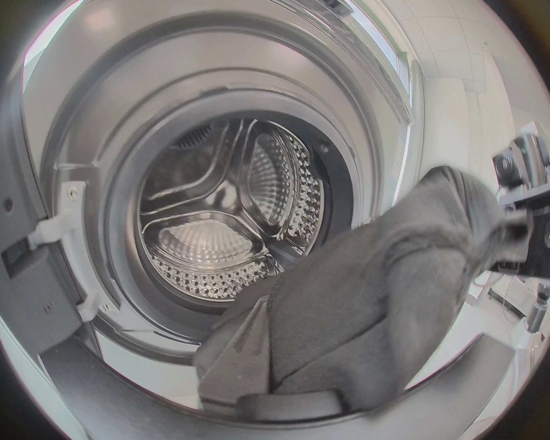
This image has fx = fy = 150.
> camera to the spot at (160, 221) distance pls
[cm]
33.4
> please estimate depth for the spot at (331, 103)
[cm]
13.4
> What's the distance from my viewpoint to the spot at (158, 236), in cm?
34.8
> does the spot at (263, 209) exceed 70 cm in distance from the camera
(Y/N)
N
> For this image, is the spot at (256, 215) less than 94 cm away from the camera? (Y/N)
Y
